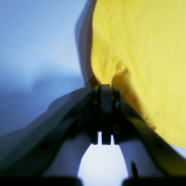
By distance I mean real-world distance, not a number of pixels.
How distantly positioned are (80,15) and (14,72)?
0.236 ft

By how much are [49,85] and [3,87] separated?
0.028m

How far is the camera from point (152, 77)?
6.96 inches

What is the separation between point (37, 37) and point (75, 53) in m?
0.030

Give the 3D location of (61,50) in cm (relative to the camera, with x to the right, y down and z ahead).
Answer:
(-2.4, -3.3, 11.2)

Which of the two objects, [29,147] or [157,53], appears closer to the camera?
[29,147]

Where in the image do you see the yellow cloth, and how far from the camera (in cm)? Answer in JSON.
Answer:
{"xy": [167, 64], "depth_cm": 19.1}

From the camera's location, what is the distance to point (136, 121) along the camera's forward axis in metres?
0.077

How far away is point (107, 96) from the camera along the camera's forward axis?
0.098m

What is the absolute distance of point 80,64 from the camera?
0.392ft

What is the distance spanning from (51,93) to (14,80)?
0.024 metres

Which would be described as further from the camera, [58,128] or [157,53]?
[157,53]

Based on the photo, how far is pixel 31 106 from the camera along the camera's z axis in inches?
3.90

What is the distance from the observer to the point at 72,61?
11.6cm

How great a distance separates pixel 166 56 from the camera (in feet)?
0.626

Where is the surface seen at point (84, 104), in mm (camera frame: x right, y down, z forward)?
(-5, 8, 91)

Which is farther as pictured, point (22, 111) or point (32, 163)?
point (22, 111)

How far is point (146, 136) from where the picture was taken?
6.6cm
